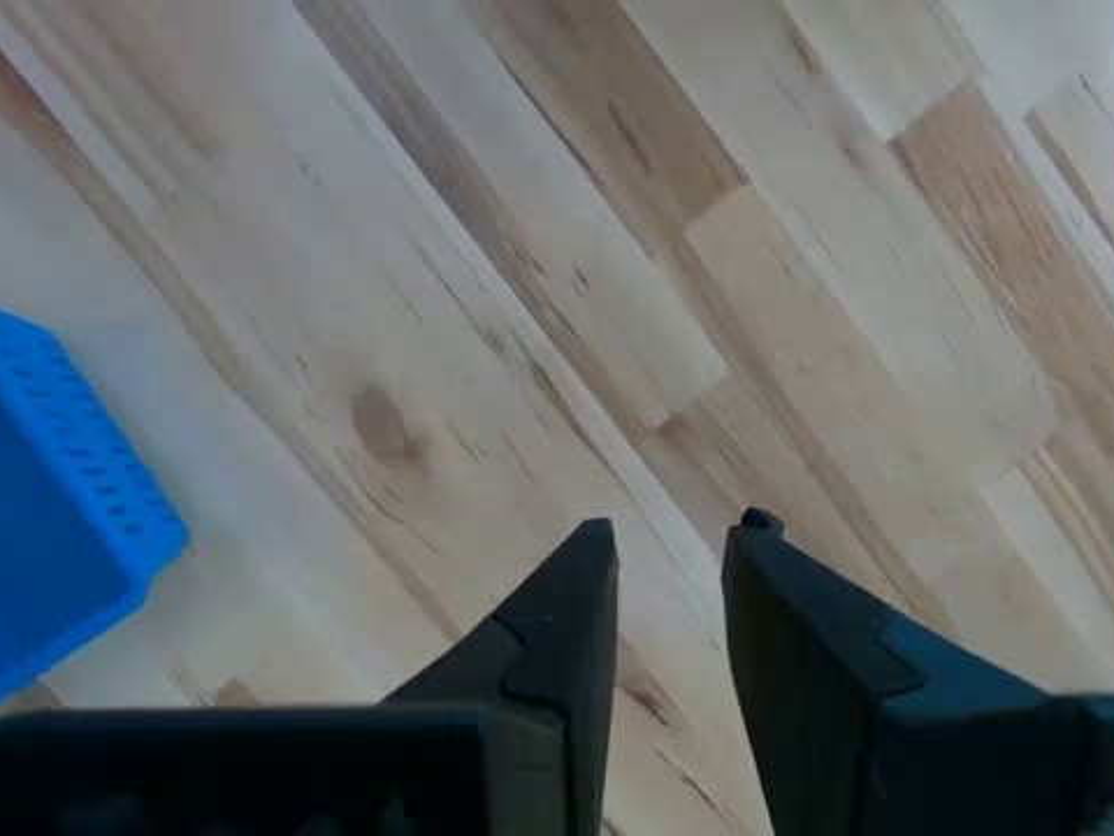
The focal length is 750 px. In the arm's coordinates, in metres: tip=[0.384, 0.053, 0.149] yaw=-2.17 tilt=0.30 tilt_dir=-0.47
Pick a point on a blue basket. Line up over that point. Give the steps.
Blue basket: pixel (15, 525)
Spot straight below the gripper: (655, 445)
Error right in the picture ≈ -0.220 m
Error up in the picture ≈ -0.028 m
Picture right, in the arm's axes = (cos(yaw), sin(yaw)) = (cos(-2.17), sin(-2.17)) = (-0.564, -0.826)
Picture up, in the arm's axes = (-sin(yaw), cos(yaw)) = (0.826, -0.564)
Move = error right × picture right + error up × picture up = -0.220 × (-0.564, -0.826) + (-0.028) × (0.826, -0.564) = (0.101, 0.198) m
New position = tip + move = (0.384, 0.053) + (0.101, 0.198) = (0.485, 0.251) m
Length of the move = √(0.101² + 0.198²) = 0.222 m
Lined up to begin with (within 0.02 m)? 0.222 ≥ 0.02, so no
